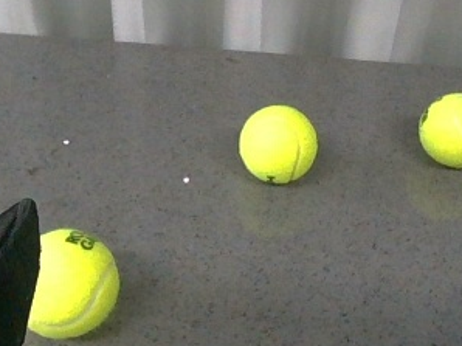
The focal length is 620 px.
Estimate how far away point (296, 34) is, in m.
0.75
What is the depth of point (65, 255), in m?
0.37
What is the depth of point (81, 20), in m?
0.77
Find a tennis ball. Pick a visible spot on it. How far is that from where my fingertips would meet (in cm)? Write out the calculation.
Where the fingertips would meet: pixel (284, 228), depth ~ 10.2 cm
Tennis ball: pixel (75, 284), depth ~ 36.7 cm
Forward = object depth - fingertip depth = 36.7 - 10.2 = 26.5 cm
Right of the fingertips ~ -10.1 cm
Down from the fingertips ~ 9.0 cm
Distance = sqrt(forward**2 + right**2 + down**2) = sqrt(26.5**2 + (-10.1)**2 + 9.0**2) = 29.8 cm
